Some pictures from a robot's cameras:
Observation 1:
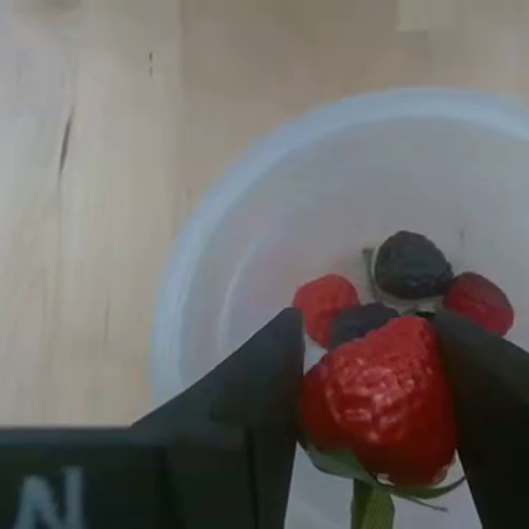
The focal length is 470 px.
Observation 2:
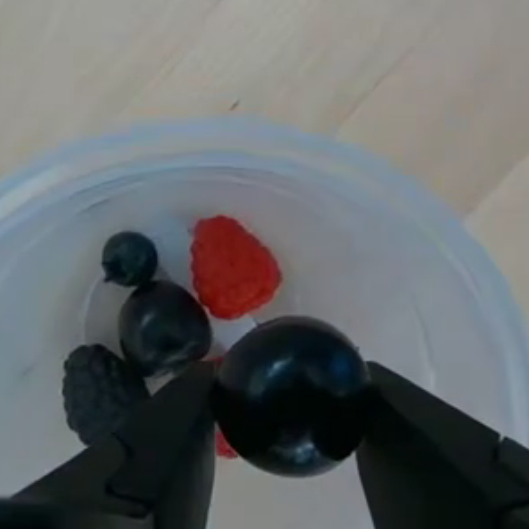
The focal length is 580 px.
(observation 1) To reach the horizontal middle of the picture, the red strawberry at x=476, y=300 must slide left.
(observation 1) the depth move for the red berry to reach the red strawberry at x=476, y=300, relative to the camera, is farther
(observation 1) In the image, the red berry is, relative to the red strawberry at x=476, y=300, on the left.
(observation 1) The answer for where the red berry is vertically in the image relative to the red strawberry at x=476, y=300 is down.
